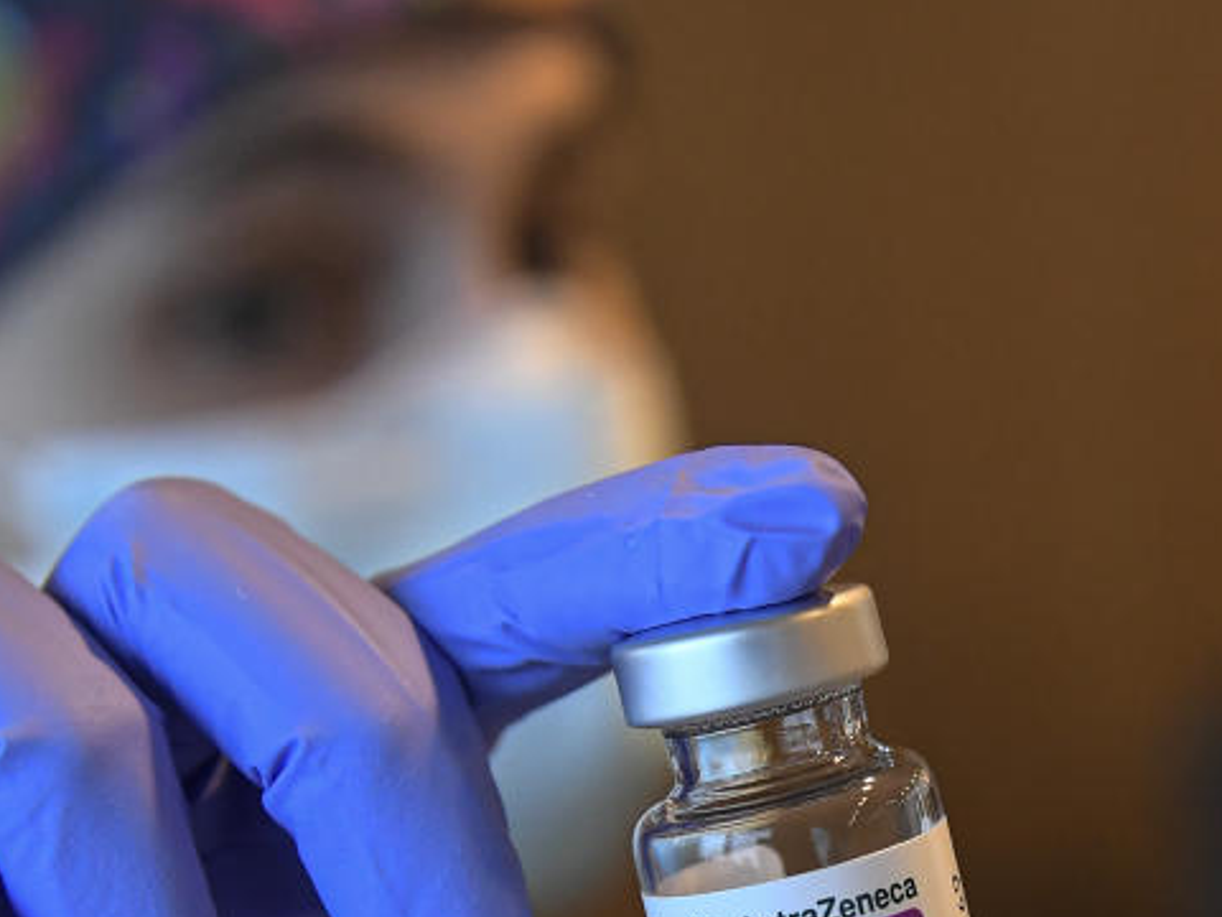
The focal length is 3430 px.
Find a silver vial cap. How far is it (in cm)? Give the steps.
Position in the image: (749, 658)
Edge pixels: (617, 689), (882, 630)
Size in pixels = √((882 - 617)² + (689 - 630)²) = 271 px
Real size ≈ 2.1 cm
Distance from the camera = focal length × real size / size in pixels = 3430 × 2.1 / 271 = 26.6 cm
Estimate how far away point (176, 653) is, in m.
0.29
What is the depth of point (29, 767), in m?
0.28
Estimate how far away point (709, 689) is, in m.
0.27
